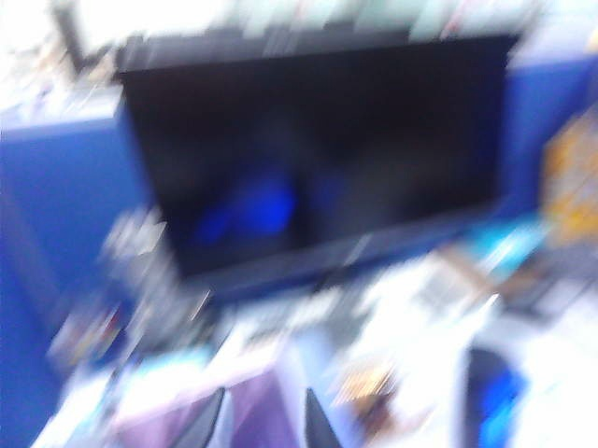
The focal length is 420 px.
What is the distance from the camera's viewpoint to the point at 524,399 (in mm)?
610

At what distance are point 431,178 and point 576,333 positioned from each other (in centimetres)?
35.4

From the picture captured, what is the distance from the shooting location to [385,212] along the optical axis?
71.5cm

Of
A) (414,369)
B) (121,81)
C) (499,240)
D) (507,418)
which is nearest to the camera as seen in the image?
(507,418)

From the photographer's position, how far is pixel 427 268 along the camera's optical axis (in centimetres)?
83.5

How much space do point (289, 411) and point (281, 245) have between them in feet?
1.09

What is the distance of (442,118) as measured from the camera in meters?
0.67

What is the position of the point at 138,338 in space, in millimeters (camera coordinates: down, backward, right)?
(195, -733, -289)

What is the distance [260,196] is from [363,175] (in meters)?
0.17

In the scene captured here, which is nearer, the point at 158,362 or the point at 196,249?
the point at 196,249

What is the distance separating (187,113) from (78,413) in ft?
1.58

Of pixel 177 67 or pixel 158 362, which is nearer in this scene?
pixel 177 67

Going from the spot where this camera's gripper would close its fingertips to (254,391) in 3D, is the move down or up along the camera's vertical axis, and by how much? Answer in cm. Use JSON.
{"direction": "down", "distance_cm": 10.6}

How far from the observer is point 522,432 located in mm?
565

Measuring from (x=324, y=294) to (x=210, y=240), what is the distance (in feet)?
0.84

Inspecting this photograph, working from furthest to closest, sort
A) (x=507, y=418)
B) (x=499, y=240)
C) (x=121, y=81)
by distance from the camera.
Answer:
(x=499, y=240)
(x=121, y=81)
(x=507, y=418)

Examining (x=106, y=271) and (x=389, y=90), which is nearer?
(x=389, y=90)

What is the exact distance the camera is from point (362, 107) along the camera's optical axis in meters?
0.62

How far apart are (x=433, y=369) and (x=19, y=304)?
0.64 meters

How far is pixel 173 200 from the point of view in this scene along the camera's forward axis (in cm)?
58.8

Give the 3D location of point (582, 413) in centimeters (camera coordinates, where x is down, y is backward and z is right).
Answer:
(25.8, -58.0, 37.7)

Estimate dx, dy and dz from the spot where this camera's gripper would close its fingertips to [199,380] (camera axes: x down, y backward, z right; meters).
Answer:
(0.088, -0.249, -0.077)

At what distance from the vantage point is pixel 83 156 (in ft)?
2.12

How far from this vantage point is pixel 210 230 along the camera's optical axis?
2.053 ft

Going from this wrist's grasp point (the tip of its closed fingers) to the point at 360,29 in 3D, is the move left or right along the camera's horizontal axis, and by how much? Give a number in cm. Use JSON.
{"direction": "right", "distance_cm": 8.1}

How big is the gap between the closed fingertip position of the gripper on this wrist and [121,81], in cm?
50.4

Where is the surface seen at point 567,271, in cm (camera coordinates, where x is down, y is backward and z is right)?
(8.4, -77.6, 47.5)
